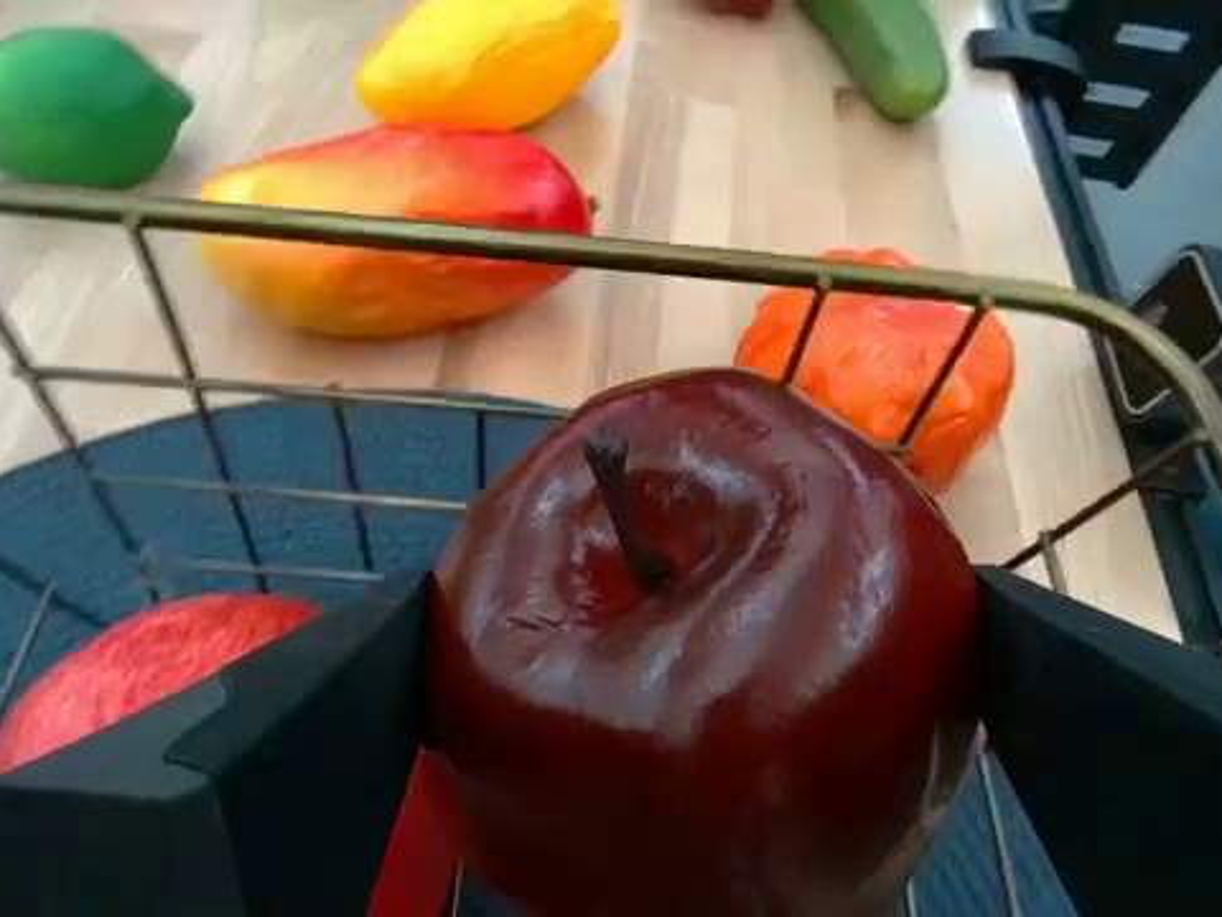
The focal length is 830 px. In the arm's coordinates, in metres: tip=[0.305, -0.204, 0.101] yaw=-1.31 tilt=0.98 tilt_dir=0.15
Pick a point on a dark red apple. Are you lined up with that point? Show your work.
Dark red apple: at (701, 648)
Going straight down, the gripper lands at: (691, 610)
Offset right in the picture ≈ -0.005 m
Offset up in the picture ≈ -0.015 m
Picture right, in the arm's axes = (cos(yaw), sin(yaw)) = (cos(-1.31), sin(-1.31)) = (0.258, -0.966)
Picture up, in the arm's axes = (-sin(yaw), cos(yaw)) = (0.966, 0.258)
Move = offset right × picture right + offset up × picture up = -0.005 × (0.258, -0.966) + (-0.015) × (0.966, 0.258) = (-0.016, 0.001) m
New position = tip + move = (0.305, -0.204) + (-0.016, 0.001) = (0.289, -0.203) m
Distance to move = √((-0.016)² + 0.001²) = 0.016 m
Lined up (within 0.02 m)? 0.016 < 0.02, so yes
